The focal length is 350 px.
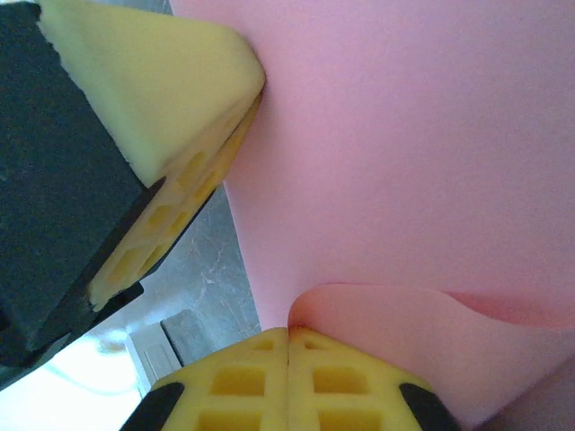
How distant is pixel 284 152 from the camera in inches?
3.19

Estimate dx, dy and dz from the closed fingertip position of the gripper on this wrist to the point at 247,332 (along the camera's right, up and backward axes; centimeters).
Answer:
(-1.6, -0.9, -3.5)

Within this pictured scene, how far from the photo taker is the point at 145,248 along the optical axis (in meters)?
0.079

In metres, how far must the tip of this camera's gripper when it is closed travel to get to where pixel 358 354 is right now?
0.024

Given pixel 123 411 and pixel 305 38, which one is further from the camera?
pixel 123 411

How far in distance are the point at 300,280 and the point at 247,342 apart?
0.020 metres

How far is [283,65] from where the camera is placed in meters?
0.073

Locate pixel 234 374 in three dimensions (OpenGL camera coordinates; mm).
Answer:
(-11, -33, -71)

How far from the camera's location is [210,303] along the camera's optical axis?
0.156m

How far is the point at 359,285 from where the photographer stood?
0.072m

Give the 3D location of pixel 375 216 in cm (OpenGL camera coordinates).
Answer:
(1.5, -0.1, -6.4)

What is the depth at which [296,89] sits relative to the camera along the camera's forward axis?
2.84 inches

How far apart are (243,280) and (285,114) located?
0.063 meters

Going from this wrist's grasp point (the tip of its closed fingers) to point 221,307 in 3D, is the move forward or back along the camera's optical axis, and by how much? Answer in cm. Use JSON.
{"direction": "forward", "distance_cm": 5.2}

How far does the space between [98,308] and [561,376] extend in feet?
0.275

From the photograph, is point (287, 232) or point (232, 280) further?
point (232, 280)

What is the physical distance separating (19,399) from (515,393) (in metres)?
0.721

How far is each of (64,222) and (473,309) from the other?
65 millimetres

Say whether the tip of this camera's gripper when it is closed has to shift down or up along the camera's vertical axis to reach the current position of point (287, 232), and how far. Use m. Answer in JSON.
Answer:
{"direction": "up", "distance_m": 0.030}

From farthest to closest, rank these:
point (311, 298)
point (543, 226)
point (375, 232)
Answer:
point (311, 298)
point (375, 232)
point (543, 226)

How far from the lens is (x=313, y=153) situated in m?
0.073

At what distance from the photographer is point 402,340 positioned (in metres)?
0.065

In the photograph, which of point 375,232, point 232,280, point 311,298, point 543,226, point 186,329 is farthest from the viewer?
point 186,329

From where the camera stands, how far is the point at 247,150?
95mm

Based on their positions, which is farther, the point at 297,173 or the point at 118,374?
the point at 118,374

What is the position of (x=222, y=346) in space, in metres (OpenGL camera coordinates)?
(-0.031, -0.060, -0.158)

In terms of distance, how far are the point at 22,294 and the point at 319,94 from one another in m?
0.062
